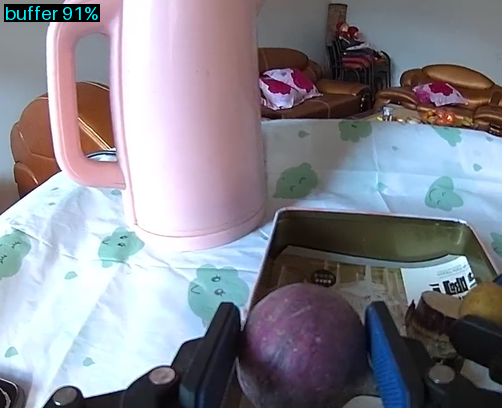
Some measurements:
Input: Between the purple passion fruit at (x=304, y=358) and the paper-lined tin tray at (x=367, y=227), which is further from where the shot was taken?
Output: I think the paper-lined tin tray.
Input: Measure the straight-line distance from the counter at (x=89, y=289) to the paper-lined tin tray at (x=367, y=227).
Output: Somewhere around 22.3 centimeters.
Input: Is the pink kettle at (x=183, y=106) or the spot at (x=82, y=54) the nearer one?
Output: The pink kettle at (x=183, y=106) is closest.
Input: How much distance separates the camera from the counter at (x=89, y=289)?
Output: 24.3 centimeters.
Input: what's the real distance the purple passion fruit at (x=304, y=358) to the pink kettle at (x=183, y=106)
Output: My estimate is 20.7 centimeters.
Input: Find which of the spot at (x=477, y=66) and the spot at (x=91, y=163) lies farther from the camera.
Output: The spot at (x=477, y=66), by depth.
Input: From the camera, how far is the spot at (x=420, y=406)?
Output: Close to 6.1 centimeters.
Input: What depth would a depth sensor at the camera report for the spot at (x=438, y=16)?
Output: It's roughly 328.6 centimeters from the lens.
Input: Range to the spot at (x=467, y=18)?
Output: It's roughly 305.4 centimeters from the lens.
